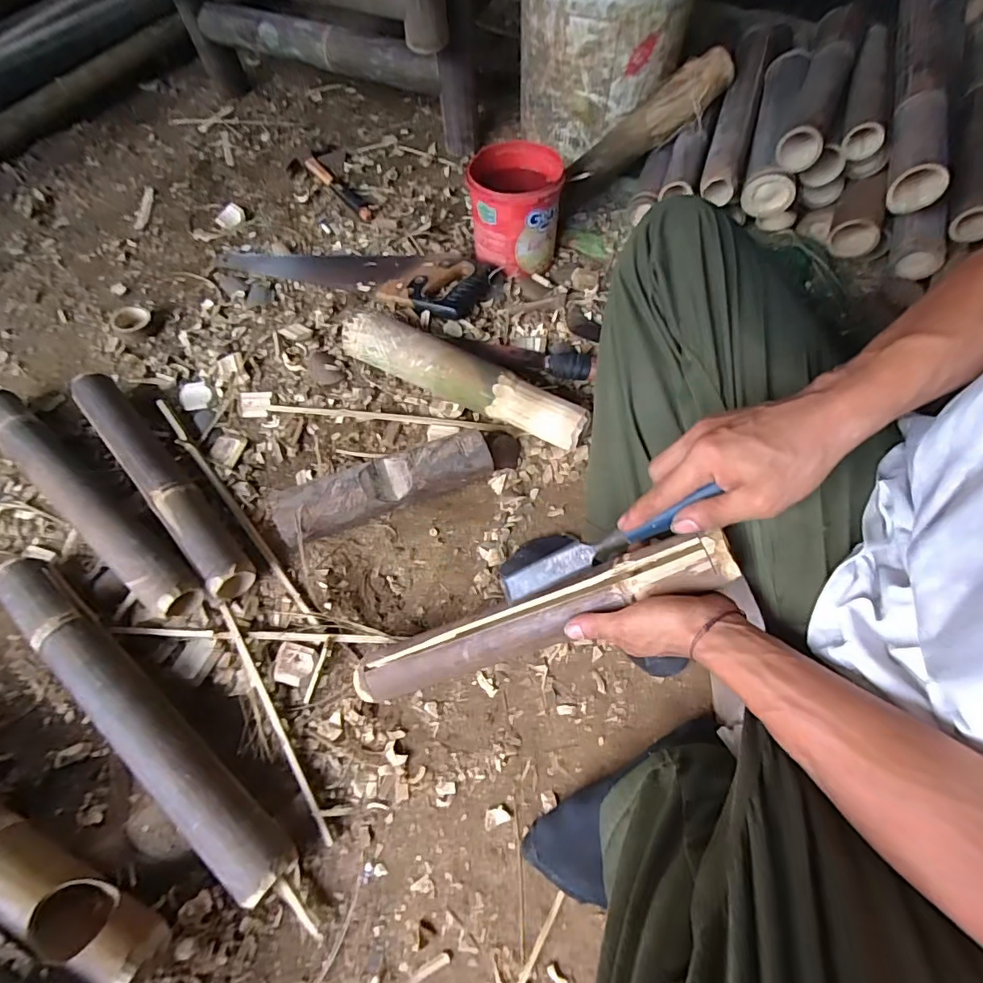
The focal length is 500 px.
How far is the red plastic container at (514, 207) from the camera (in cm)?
79.6
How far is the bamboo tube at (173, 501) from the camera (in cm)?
64.9
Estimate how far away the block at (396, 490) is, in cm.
64.8
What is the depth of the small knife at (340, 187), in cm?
96.4
